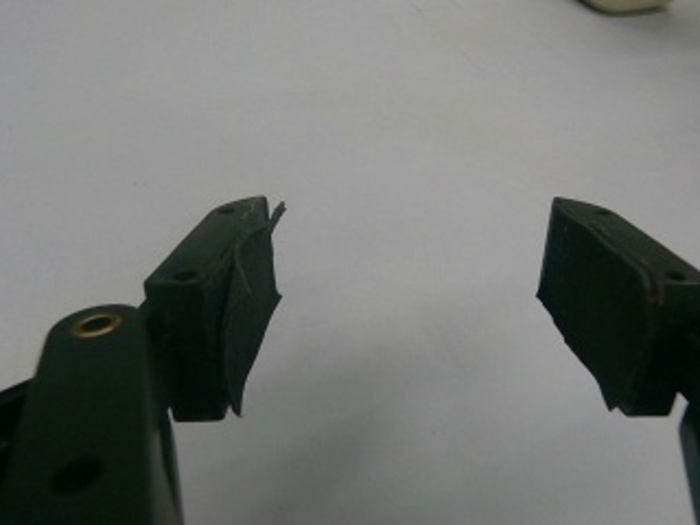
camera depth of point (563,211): 3.9 in.
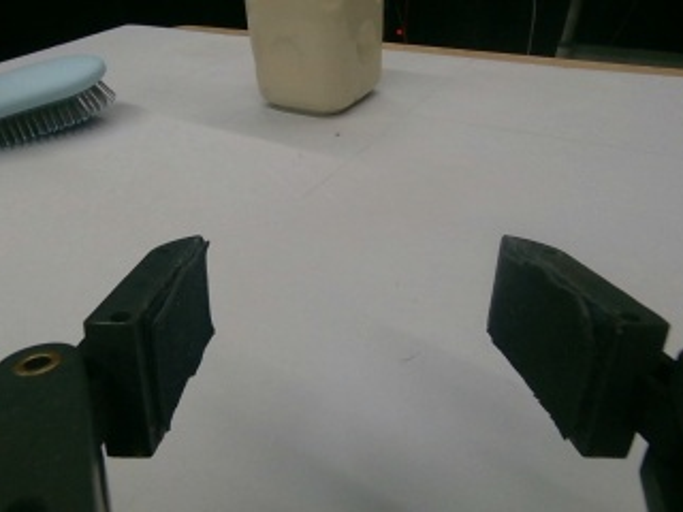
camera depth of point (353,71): 13.0 in.
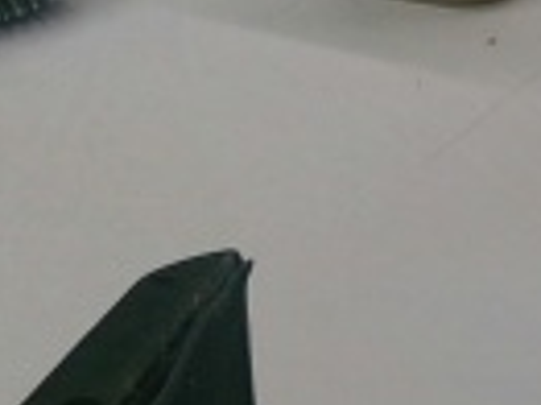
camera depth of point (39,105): 13.0 in.
